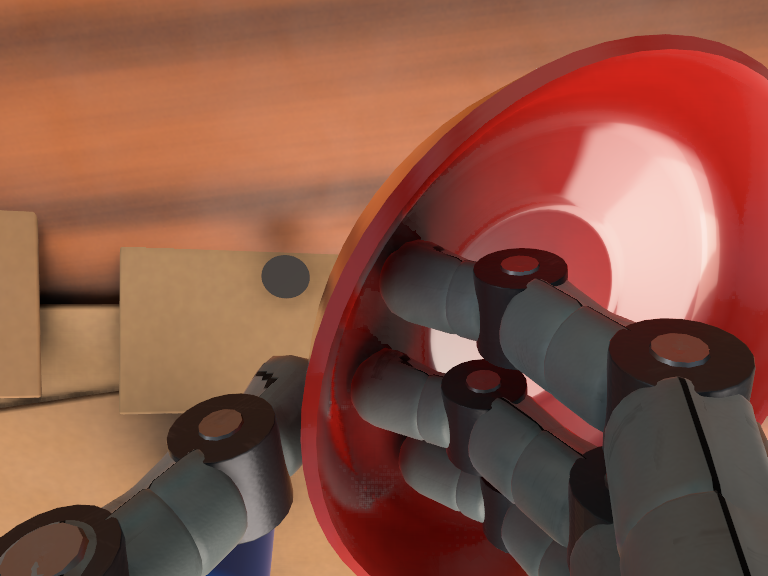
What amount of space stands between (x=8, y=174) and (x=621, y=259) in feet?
0.90

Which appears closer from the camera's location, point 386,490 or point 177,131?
point 386,490

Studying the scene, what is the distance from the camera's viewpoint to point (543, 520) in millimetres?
88

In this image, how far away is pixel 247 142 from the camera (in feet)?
0.97

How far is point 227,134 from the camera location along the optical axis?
294 millimetres

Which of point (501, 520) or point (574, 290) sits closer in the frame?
point (574, 290)

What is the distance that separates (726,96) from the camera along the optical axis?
0.11m

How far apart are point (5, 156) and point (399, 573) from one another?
0.880ft

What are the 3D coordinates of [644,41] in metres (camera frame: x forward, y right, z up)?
(0.092, 0.036, 0.034)

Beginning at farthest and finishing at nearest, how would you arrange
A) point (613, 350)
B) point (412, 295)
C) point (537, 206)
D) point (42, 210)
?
point (42, 210)
point (537, 206)
point (412, 295)
point (613, 350)

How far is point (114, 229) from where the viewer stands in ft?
1.02

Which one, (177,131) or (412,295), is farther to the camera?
(177,131)

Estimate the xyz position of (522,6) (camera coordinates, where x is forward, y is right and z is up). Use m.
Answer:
(0.277, 0.058, 0.118)

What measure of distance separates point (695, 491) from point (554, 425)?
0.04 m

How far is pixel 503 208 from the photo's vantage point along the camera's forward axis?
12.1 centimetres

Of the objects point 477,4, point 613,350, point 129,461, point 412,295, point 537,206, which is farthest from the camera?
point 129,461

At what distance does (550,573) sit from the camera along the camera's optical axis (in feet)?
0.33

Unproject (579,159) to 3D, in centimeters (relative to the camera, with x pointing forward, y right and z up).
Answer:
(12.2, 3.6, 2.4)

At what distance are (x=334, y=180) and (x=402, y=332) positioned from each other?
0.20 meters

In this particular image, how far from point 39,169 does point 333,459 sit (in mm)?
254

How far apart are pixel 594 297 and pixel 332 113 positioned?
18.3 cm

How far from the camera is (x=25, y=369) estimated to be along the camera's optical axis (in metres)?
0.31

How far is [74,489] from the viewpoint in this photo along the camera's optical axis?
1.180 ft
